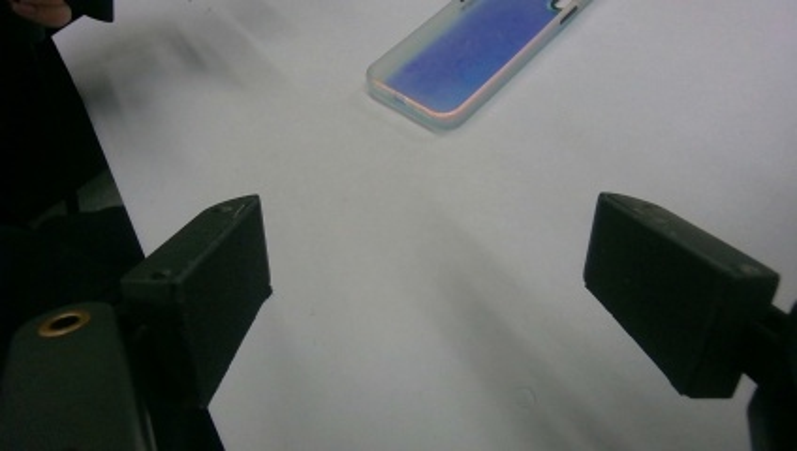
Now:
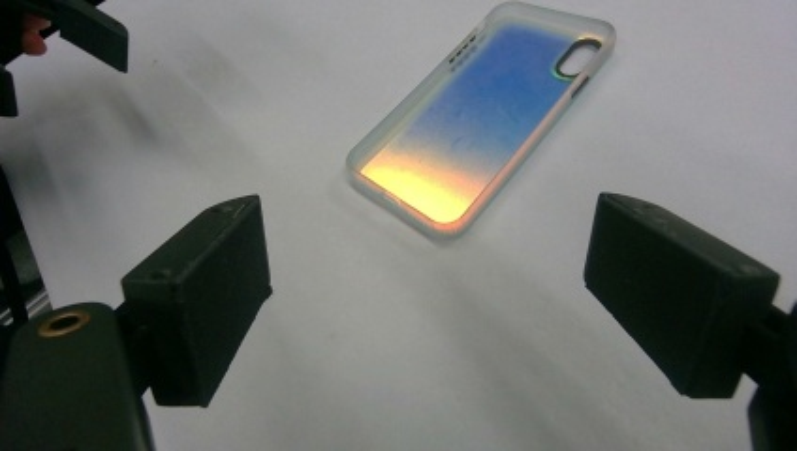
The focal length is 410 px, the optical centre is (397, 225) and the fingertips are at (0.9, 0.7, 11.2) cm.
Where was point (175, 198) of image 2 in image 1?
[221, 110]
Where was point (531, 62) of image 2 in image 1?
[529, 0]
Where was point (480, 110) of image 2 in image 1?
[483, 37]
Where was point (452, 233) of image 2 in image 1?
[450, 125]
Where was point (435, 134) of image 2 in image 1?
[442, 56]
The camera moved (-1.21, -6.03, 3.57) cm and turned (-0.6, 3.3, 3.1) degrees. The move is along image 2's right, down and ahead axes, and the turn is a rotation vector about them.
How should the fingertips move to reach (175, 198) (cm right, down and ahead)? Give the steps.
Match in image 1: (221, 110)
Lens distortion: small
Corrected for the turn = (221, 110) rotated by (0.6, -3.3, -3.1) degrees = (185, 113)
Disparity in y = 113 - 198 = -85 px
Pixels from centre = 113 - 225 = -112 px
Depth = (focal length * move down - pixels from centre * move ahead) / disparity = (410 * (-6.03) - (-112) * 3.57) / (-85) = (-2472.3 - (-399.84)) / (-85) = -2072.46 / (-85) = 24.4 cm
Right of the camera = (x - centre x) * depth / focal length = (175 - 397) * 24.4 / 410 = -13.2 cm
Down from the camera = (y - centre y) * depth / focal length = (198 - 225) * 24.4 / 410 = -1.6 cm
From the fingertips = (right, down, depth) - fingertips = (-13.2, -1.6, 24.4) - (0.9, 0.7, 11.2) = (-14.1, -2.3, 13.2) cm
Between the fingers? no
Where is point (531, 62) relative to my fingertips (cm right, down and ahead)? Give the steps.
Match in image 1: (529, 0)
Lens distortion: small
Corrected for the turn = (529, 0) rotated by (0.6, -3.3, -3.1) degrees = (492, -8)
Disparity in y = -8 - 62 = -70 px
Pixels from centre = -8 - 225 = -233 px
Depth = (focal length * move down - pixels from centre * move ahead) / disparity = (410 * (-6.03) - (-233) * 3.57) / (-70) = (-2472.3 - (-831.81)) / (-70) = -1640.49 / (-70) = 23.4 cm
Right of the camera = (x - centre x) * depth / focal length = (531 - 397) * 23.4 / 410 = 7.6 cm
Down from the camera = (y - centre y) * depth / focal length = (62 - 225) * 23.4 / 410 = -9.3 cm
From the fingertips = (right, down, depth) - fingertips = (7.6, -9.3, 23.4) - (0.9, 0.7, 11.2) = (6.7, -10.0, 12.2) cm
Between the fingers? no
